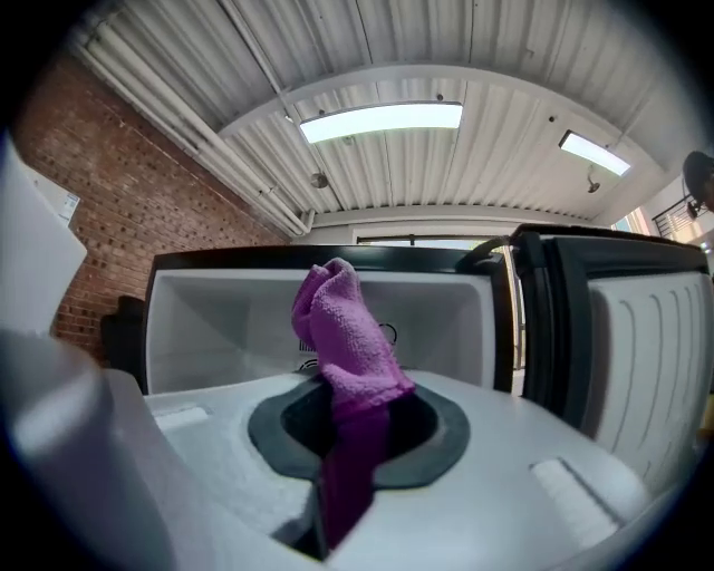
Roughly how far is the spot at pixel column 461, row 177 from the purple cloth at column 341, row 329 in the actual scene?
2.40 m

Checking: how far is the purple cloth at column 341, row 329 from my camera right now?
0.08 m

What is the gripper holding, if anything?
A purple cloth

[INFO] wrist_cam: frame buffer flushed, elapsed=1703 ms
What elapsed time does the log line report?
1703 ms

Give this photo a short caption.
Purple cloth held before an open fridge-like box

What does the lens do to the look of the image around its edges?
It bends straight lines into curves and leaves the corners dark, like a fisheye lens.

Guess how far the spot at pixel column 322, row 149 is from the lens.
1.49 m

